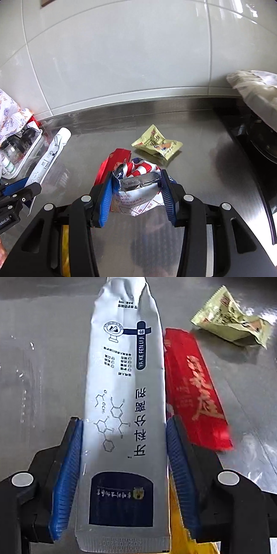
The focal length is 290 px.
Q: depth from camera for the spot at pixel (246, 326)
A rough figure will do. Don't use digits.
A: Thirty-one centimetres.
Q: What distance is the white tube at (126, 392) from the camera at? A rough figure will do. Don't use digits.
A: Thirteen centimetres.
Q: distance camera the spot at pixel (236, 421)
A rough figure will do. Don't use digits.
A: Twenty-seven centimetres.
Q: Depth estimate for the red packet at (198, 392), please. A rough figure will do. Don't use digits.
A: Twenty-six centimetres.
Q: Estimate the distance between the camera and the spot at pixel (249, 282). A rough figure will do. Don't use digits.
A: Forty-three centimetres.
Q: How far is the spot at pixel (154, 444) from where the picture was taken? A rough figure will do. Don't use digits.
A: Thirteen centimetres.
